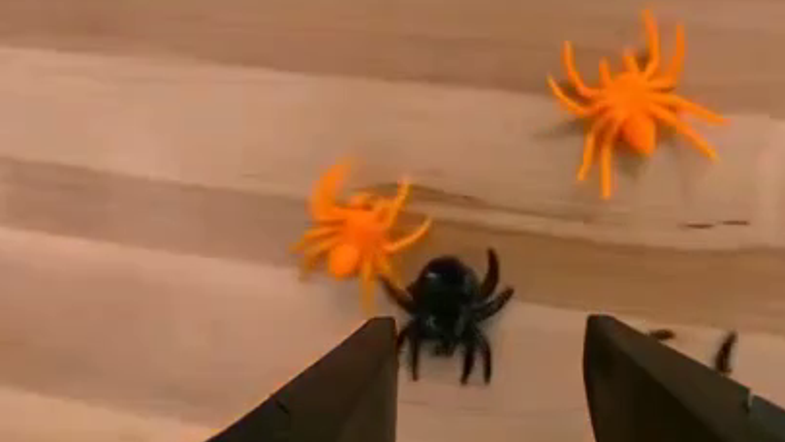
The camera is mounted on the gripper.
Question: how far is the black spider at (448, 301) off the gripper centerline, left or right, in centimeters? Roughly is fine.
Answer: From here, 1 cm left.

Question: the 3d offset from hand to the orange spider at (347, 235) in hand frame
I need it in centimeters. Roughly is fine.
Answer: I'd say 3 cm left, 1 cm up and 3 cm forward.

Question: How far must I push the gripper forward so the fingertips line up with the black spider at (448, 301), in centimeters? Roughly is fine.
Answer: 3 cm.

